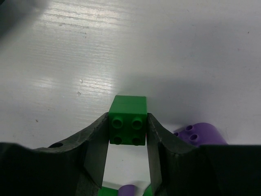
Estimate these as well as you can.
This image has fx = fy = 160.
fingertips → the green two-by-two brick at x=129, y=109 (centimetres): 1.4
